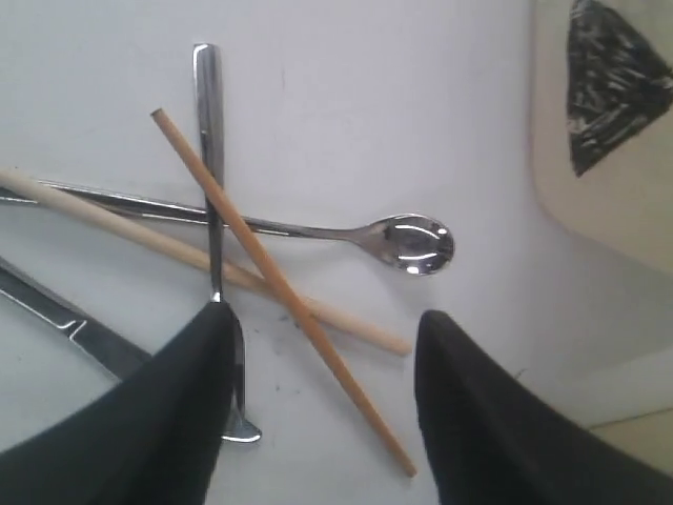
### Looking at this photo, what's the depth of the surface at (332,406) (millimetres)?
263 mm

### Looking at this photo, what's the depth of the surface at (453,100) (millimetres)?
257 mm

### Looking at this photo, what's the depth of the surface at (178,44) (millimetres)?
205 mm

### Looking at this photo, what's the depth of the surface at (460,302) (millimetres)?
280 mm

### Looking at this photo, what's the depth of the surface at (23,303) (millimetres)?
204 mm

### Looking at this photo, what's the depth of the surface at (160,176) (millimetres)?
211 mm

